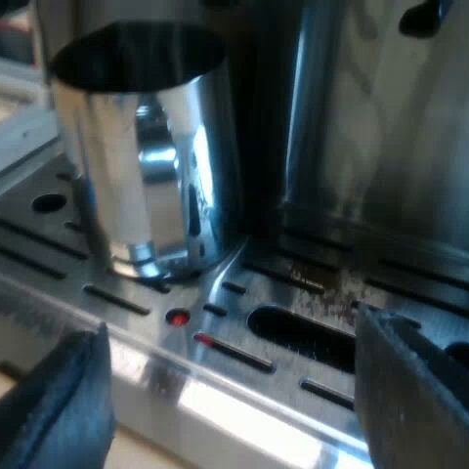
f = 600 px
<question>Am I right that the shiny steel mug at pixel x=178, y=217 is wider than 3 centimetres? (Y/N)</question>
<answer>Y.</answer>
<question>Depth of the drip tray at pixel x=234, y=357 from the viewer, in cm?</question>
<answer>23.7 centimetres.</answer>
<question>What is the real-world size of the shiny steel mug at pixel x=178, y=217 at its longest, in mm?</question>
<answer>112 millimetres.</answer>
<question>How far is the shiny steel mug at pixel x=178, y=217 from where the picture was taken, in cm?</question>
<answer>25.2 centimetres.</answer>
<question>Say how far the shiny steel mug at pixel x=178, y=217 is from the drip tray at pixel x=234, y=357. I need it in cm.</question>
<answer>6.3 centimetres.</answer>
